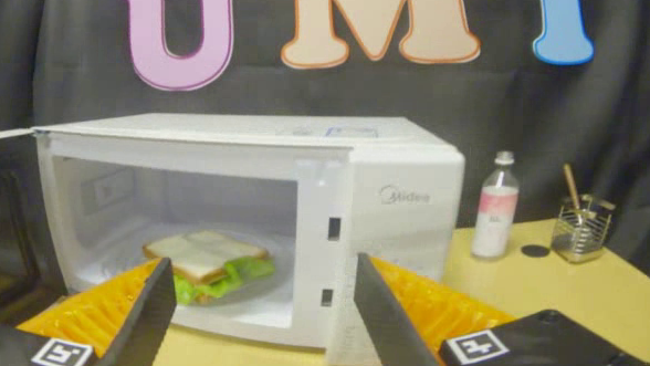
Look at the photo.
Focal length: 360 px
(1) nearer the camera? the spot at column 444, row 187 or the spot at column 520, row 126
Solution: The spot at column 444, row 187
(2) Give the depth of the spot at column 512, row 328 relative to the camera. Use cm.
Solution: 8.4 cm
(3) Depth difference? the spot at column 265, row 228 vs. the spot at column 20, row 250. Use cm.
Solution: 32.2 cm
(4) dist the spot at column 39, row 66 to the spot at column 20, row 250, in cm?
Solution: 70.0 cm
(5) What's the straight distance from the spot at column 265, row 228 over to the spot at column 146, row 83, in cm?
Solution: 40.2 cm
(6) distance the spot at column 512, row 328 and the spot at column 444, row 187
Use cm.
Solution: 15.1 cm
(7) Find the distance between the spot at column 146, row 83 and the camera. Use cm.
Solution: 61.3 cm
